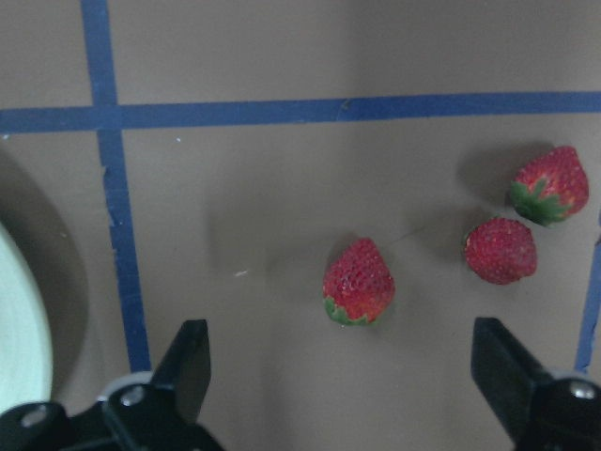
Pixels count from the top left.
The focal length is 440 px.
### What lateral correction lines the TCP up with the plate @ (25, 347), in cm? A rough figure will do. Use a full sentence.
The sideways correction needed to align the end effector with the plate @ (25, 347) is 13 centimetres left.

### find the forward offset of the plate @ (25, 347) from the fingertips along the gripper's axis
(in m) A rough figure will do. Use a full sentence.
In the pointing direction, the distance still to close between the jaws and the plate @ (25, 347) is 0.02 metres.

